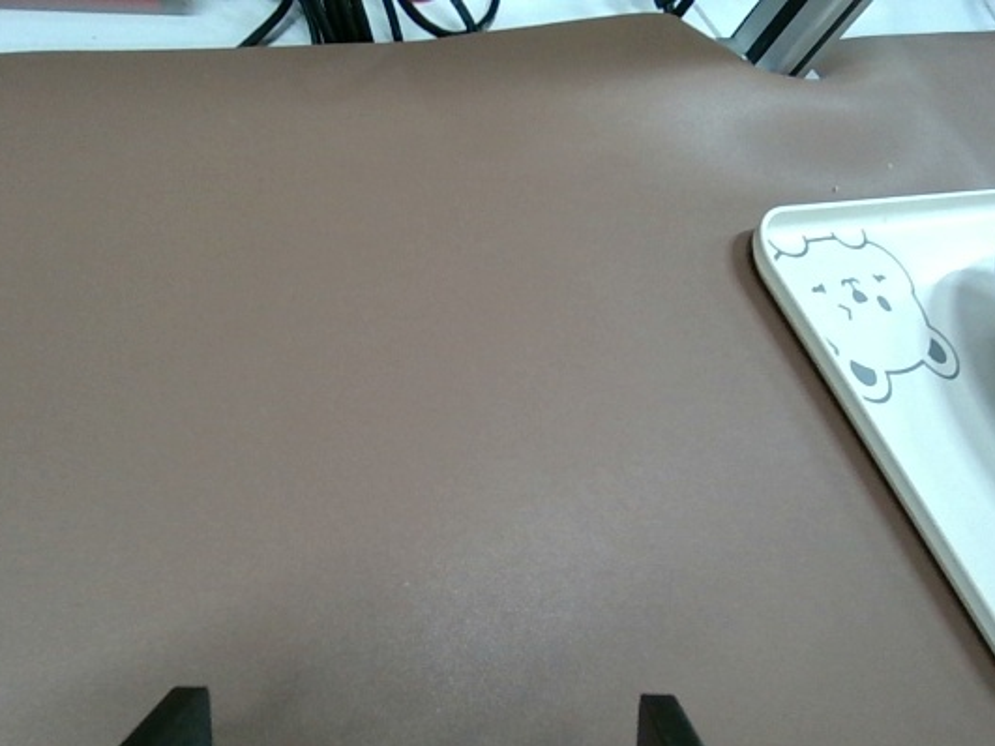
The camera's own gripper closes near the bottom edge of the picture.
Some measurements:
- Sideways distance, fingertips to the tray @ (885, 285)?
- 0.230 m to the right
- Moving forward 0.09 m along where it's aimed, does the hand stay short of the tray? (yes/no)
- yes
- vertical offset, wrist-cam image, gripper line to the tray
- 0.134 m up
